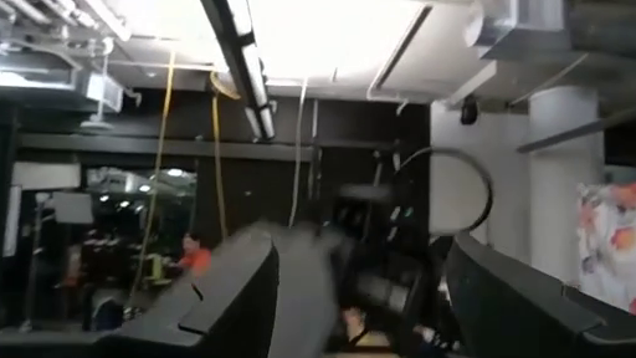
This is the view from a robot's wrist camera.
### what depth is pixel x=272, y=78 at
Its depth is about 4.49 m.

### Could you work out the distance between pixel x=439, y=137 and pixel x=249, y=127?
My estimate is 2.26 m.

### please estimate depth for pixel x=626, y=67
3.49 m from the camera.

